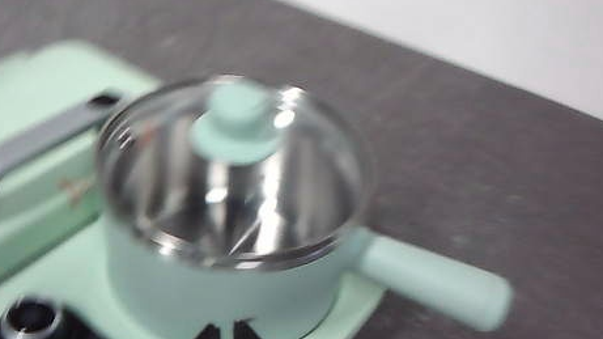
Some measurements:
Measuring horizontal pixel position from the image's left edge, is the handle located at (453, 288) nearer to that edge than the lid located at (293, 170)?
A) yes
B) no
Answer: B
A hand reaching in from which edge of the photo is less likely to knock the handle located at (453, 288), right or left?
A) right
B) left
Answer: B
